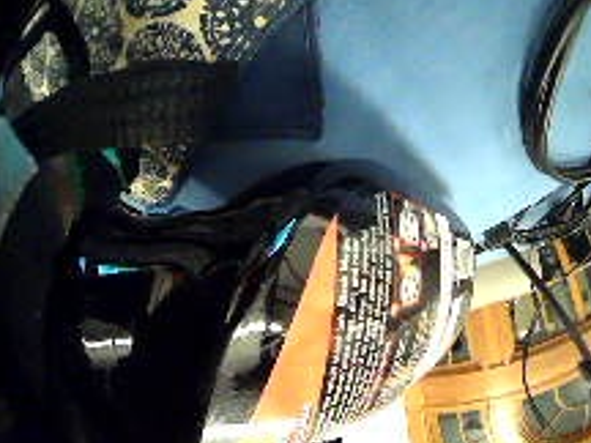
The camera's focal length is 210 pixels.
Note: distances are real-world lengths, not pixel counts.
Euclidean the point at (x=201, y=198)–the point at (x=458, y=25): 0.182 m
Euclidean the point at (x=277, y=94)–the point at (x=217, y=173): 0.071 m
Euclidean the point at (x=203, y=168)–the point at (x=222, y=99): 0.057 m
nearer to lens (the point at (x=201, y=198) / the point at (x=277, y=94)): the point at (x=277, y=94)
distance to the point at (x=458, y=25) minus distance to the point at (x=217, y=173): -0.091 m
